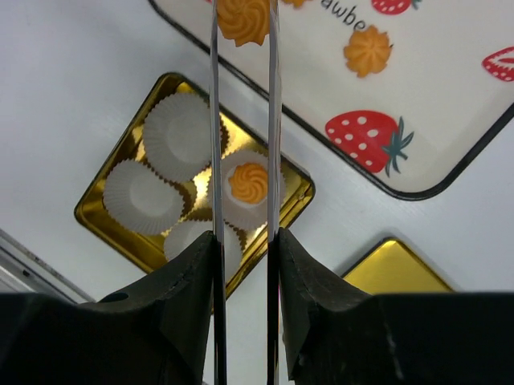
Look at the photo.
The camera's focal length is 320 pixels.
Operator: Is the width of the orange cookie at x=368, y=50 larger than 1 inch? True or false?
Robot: True.
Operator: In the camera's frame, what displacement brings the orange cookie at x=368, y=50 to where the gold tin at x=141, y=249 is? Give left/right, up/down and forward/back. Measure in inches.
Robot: 8.7 to the left, 7.5 down, 1.3 forward
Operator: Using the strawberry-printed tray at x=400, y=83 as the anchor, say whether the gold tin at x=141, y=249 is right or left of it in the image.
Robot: left
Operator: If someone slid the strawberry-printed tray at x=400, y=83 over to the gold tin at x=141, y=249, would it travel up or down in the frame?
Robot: down
